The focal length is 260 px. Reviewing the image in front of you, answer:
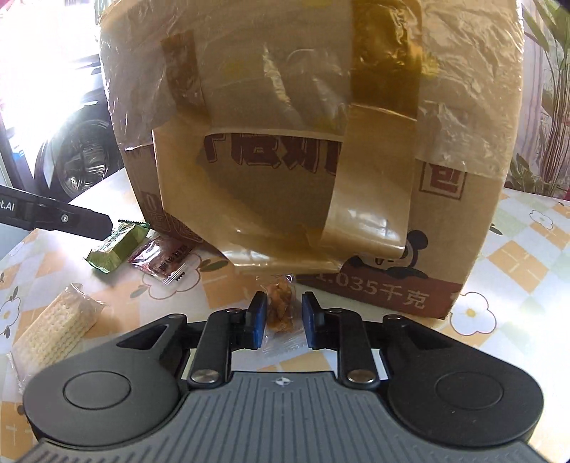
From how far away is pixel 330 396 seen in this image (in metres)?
0.05

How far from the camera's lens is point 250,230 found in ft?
0.32

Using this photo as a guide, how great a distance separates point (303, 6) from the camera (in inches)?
3.14

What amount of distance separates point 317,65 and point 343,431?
0.12 m

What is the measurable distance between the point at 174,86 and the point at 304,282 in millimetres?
154

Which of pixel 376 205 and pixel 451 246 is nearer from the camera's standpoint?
pixel 376 205

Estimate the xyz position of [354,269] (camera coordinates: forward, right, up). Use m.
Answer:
(0.152, 0.042, -0.020)

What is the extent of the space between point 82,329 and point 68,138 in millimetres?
873

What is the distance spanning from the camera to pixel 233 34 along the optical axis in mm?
100

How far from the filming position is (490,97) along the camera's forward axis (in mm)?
67

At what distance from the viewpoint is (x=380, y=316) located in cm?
15.6

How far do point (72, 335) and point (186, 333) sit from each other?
147mm

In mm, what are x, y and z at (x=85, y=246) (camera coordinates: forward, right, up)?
(254, -235, -14)

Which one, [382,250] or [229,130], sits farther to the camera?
[229,130]

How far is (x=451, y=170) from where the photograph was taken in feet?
0.31

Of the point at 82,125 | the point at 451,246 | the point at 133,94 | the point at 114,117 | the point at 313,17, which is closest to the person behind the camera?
the point at 313,17

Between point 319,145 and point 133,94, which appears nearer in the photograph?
point 319,145

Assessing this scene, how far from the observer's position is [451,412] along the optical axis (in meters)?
0.04

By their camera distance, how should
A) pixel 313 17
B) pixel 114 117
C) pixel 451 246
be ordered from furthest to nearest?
pixel 114 117 > pixel 451 246 > pixel 313 17

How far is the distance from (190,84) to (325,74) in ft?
0.26

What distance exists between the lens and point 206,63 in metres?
0.12

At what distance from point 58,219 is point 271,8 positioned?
0.15 m

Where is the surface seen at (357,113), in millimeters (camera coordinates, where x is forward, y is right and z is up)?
(97, 30, 49)
